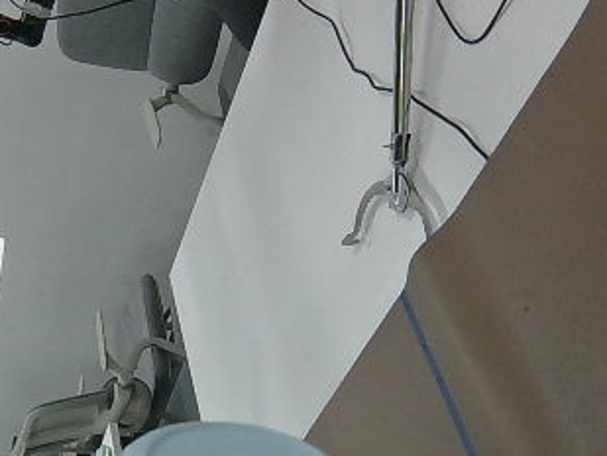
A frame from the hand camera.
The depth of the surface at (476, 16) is 91.2 centimeters.
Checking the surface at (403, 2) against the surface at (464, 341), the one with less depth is the surface at (464, 341).
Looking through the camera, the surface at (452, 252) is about 74.3 centimeters away.
